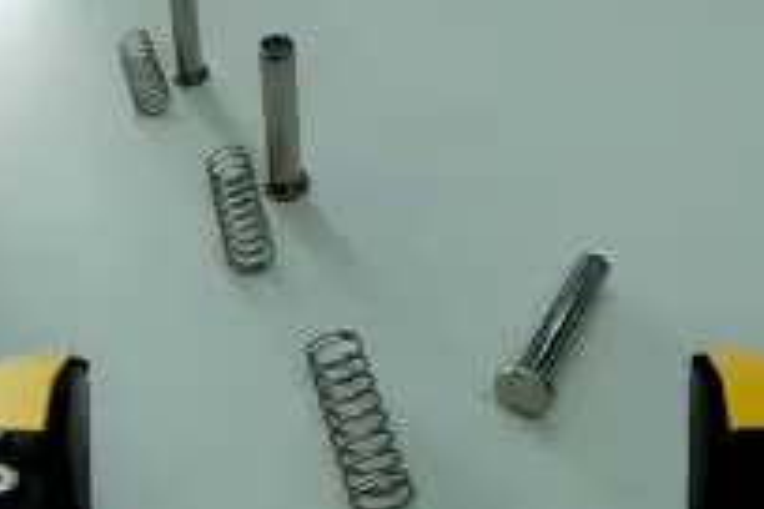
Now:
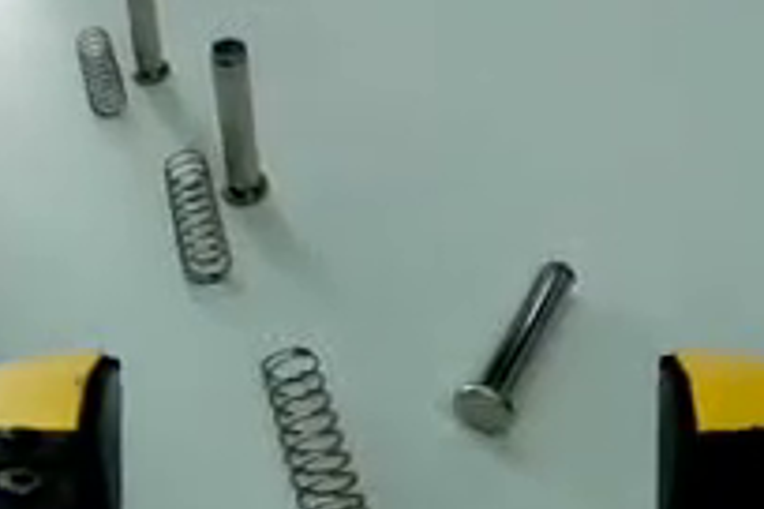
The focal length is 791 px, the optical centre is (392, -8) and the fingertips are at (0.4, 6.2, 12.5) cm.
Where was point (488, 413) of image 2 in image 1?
[529, 395]
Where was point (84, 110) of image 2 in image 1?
[127, 108]
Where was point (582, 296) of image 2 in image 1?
[614, 288]
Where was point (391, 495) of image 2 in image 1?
[433, 475]
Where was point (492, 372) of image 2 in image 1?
[532, 356]
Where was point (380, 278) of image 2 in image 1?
[419, 270]
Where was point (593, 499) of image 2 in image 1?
[626, 484]
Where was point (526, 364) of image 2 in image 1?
[563, 351]
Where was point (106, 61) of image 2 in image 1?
[149, 62]
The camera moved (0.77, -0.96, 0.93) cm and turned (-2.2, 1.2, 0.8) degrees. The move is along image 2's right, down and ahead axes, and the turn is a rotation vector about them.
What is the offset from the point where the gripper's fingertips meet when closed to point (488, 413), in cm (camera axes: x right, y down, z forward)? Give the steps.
Match in image 1: (529, 395)
Lens distortion: too large to triangulate
Depth ≈ 17.6 cm
Right of the camera ≈ 2.4 cm
Down from the camera ≈ 10.5 cm
Offset = (right, down, depth) - fingertips = (2.4, 10.5, 17.6) - (0.4, 6.2, 12.5) = (2.0, 4.3, 5.1) cm
Would the fingertips close on that exact spot? no
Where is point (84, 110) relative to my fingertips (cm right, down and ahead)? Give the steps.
Match in image 1: (127, 108)
Lens distortion: too large to triangulate
Depth ≈ 30.0 cm
Right of the camera ≈ -12.4 cm
Down from the camera ≈ 4.8 cm
Offset = (right, down, depth) - fingertips = (-12.4, 4.8, 30.0) - (0.4, 6.2, 12.5) = (-12.8, -1.4, 17.5) cm
Would the fingertips close on that exact spot? no
